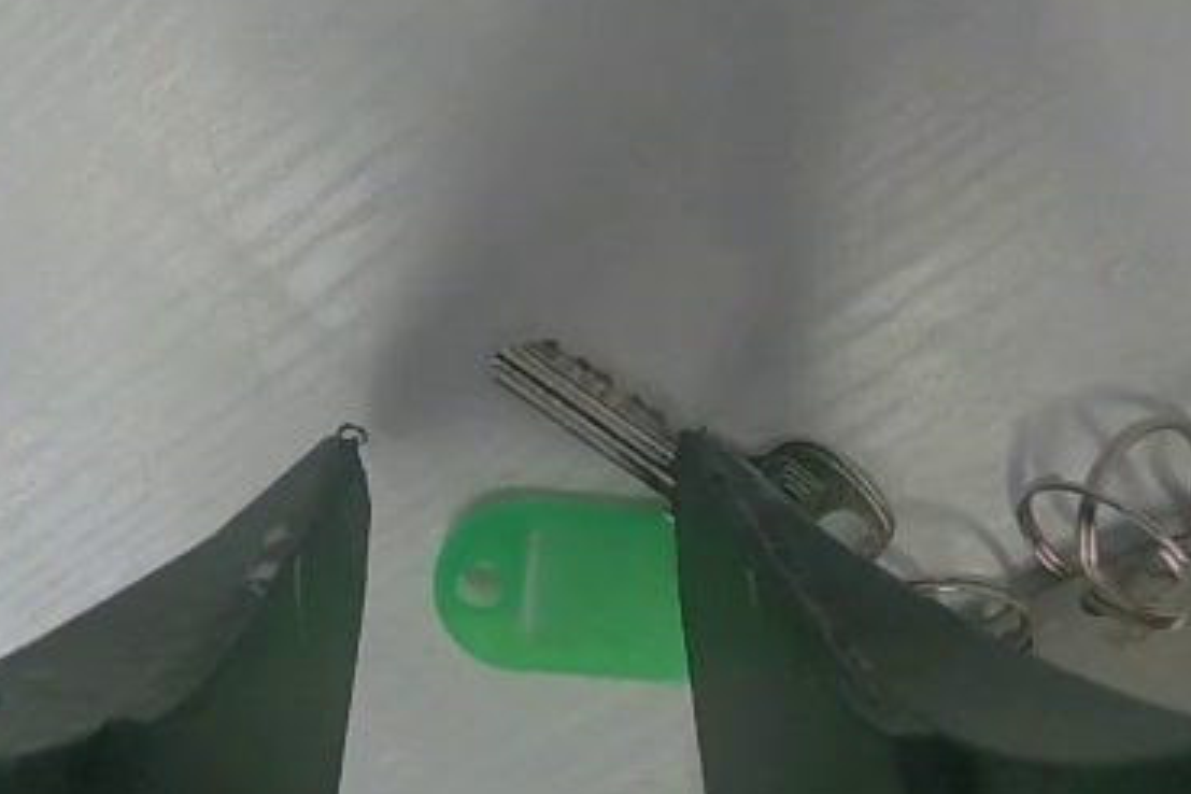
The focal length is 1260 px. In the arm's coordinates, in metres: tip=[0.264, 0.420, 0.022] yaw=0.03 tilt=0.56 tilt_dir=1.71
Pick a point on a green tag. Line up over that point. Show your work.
Green tag: pixel (550, 585)
Where the gripper would land: (522, 444)
Error right in the image ≈ 0.003 m
Error up in the image ≈ -0.018 m
Image right, in the arm's axes = (cos(yaw), sin(yaw)) = (cos(0.03), sin(0.03)) = (1.000, 0.030)
Image up, in the arm's axes = (-sin(yaw), cos(yaw)) = (-0.030, 1.000)
Move = error right × image right + error up × image up = 0.003 × (1.000, 0.030) + (-0.018) × (-0.030, 1.000) = (0.004, -0.018) m
New position = tip + move = (0.264, 0.420) + (0.004, -0.018) = (0.268, 0.402) m
Distance to move = √(0.004² + (-0.018)²) = 0.018 m
Lined up to begin with (within 0.02 m)? 0.018 < 0.02, so yes
